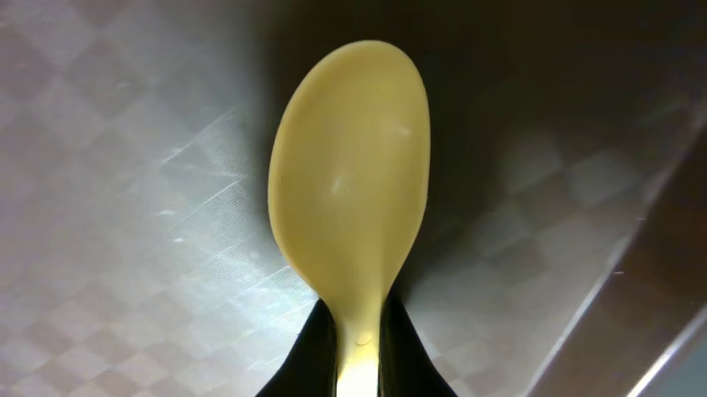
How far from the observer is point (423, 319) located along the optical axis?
9.8cm

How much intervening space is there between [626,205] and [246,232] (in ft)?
0.291

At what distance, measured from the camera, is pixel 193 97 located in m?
0.072

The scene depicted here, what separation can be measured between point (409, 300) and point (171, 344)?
0.071 m

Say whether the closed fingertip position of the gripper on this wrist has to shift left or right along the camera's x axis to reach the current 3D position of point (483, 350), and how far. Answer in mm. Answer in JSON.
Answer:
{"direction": "right", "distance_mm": 39}

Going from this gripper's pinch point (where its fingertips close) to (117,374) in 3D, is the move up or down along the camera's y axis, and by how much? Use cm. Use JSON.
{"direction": "down", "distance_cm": 2.1}

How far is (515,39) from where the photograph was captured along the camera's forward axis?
2.61 inches

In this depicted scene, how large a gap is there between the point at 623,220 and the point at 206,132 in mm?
97

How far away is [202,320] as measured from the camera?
0.328 feet

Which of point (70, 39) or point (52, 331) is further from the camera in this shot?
point (52, 331)

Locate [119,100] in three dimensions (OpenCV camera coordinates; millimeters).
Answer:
(-47, -20, 73)

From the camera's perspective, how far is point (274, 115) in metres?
0.074

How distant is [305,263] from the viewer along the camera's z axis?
0.079m

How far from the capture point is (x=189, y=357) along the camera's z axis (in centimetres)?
10.7

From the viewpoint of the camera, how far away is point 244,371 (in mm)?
109

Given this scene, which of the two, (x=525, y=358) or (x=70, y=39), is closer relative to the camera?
(x=70, y=39)

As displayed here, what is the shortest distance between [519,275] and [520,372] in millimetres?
38

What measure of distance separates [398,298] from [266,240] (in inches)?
1.45

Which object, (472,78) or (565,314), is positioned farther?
(565,314)

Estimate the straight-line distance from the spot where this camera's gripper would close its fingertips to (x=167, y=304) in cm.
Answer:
5.0

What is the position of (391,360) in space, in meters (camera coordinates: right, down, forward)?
(0.008, 0.030, 0.065)

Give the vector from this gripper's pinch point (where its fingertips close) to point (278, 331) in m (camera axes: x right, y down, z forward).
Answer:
(-0.020, 0.003, 0.007)

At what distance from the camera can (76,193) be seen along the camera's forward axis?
8.2 cm

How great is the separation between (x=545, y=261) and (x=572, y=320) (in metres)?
0.024

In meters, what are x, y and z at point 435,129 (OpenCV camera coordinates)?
(0.018, -0.014, 0.074)
